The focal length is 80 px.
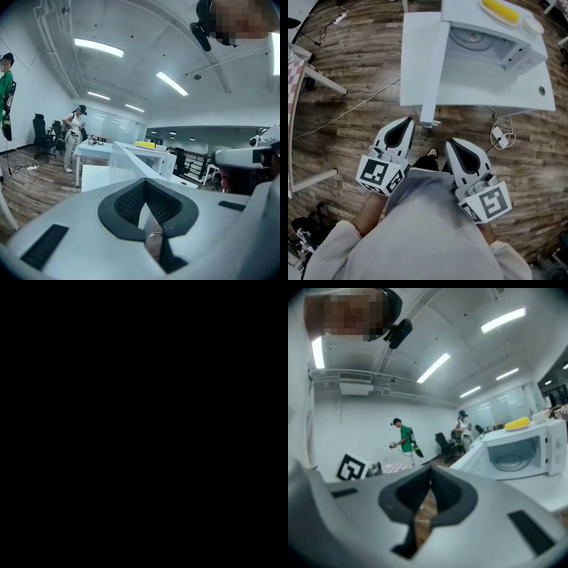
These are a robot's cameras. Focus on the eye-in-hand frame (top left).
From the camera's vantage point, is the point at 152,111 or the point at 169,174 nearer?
the point at 169,174

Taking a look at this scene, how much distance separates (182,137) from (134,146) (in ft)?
18.869

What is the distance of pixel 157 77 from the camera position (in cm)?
284.3

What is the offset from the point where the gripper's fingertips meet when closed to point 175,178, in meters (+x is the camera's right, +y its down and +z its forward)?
(0.351, 0.349, 0.652)

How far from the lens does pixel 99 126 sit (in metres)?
4.966

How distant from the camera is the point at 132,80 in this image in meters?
3.374

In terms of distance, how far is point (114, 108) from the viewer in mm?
5257

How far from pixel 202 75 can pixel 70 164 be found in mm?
4517

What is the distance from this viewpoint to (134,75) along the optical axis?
119.58 inches

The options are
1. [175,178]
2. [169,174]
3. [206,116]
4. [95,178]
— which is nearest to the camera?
[95,178]

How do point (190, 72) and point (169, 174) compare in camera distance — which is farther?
point (190, 72)

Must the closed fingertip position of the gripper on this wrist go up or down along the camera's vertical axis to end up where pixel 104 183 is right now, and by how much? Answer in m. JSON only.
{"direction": "down", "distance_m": 0.223}

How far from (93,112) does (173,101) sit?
15.900ft

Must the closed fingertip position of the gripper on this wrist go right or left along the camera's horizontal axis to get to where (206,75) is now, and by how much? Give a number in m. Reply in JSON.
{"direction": "right", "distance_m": 2.101}

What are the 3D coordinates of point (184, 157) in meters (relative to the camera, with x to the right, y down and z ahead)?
(1.206, 0.489, 2.036)

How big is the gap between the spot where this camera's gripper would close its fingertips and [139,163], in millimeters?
93

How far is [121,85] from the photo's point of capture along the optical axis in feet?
12.912

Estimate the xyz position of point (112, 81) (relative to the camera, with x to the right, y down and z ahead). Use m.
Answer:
(-1.482, -3.072, 3.694)

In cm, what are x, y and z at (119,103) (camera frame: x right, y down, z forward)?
(-139.5, -250.5, 536.3)

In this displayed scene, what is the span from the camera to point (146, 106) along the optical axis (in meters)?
5.810

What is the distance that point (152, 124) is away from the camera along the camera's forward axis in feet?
18.339

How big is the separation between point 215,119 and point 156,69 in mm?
2826

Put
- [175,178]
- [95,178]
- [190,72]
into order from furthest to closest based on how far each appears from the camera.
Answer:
[190,72]
[175,178]
[95,178]

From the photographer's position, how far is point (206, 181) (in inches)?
97.70

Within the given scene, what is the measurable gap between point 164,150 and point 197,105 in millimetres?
3503

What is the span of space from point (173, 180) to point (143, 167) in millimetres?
700

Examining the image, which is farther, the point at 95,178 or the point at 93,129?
the point at 93,129
